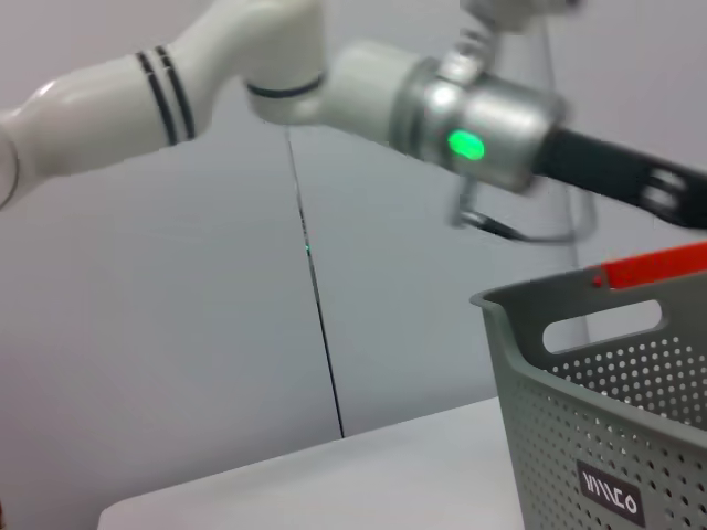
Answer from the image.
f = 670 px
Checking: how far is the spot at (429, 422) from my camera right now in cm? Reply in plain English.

It's about 81.3 cm away.

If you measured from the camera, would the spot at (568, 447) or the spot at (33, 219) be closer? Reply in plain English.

The nearer one is the spot at (568, 447).

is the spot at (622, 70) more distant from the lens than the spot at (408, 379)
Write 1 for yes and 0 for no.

0

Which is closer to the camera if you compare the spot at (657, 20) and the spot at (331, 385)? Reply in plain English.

The spot at (657, 20), by the look of it.

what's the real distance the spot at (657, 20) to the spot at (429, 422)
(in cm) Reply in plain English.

I'd say 51.6 cm.

